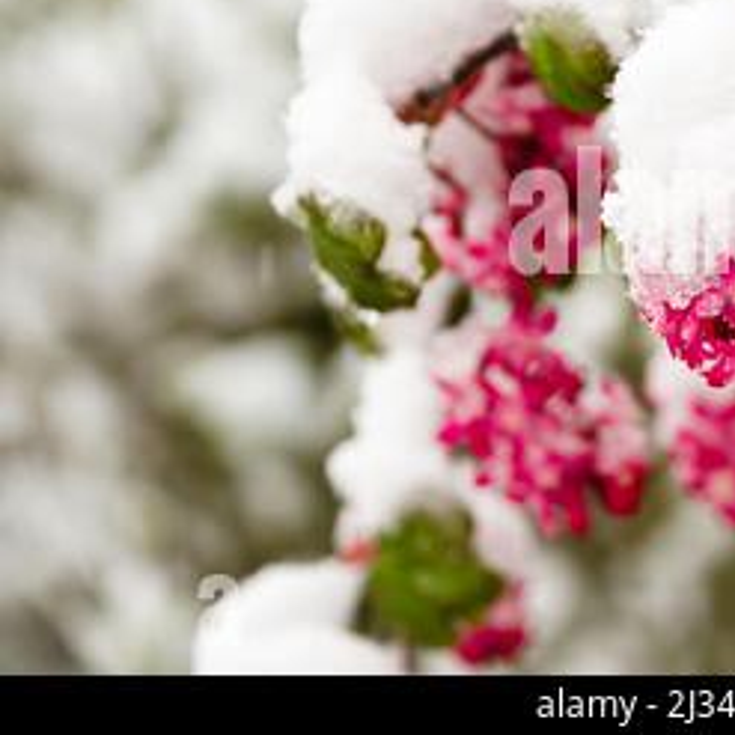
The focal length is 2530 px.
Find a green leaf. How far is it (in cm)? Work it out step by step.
Position in the image: (427, 581)
Opposite edges: (379, 638), (471, 525)
Apparent size = √((471 − 379)² + (638 − 525)²) = 146 px
True size ≈ 2.5 cm
Depth = focal length × true size ÷ apparent size = 2530 × 2.5 ÷ 146 = 43.3 cm
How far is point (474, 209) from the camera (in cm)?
39.6
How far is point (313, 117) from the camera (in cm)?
35.9
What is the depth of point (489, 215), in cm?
39.5
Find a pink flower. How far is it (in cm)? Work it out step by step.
Position in the image: (489, 171)
Opposite edges: (504, 296), (516, 55)
Apparent size = √((516 − 504)² + (296 − 55)²) = 241 px
True size ≈ 3.8 cm
Depth = focal length × true size ÷ apparent size = 2530 × 3.8 ÷ 241 = 39.9 cm
